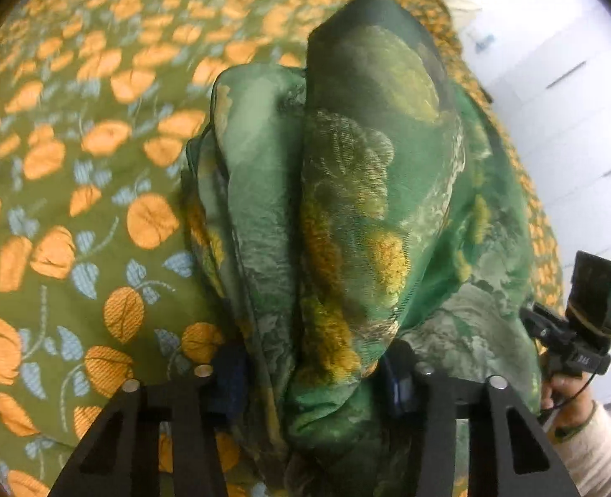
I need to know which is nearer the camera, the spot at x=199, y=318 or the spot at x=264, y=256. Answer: spot at x=264, y=256
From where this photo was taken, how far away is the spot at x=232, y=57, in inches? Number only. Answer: 8.0
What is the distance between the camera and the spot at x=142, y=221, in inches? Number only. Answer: 5.1
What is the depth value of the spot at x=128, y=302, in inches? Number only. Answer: 4.5
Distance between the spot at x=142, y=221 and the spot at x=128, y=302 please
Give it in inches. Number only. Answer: 1.9
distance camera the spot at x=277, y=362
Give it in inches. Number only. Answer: 3.1
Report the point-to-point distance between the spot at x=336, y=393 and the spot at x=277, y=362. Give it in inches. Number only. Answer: 0.9
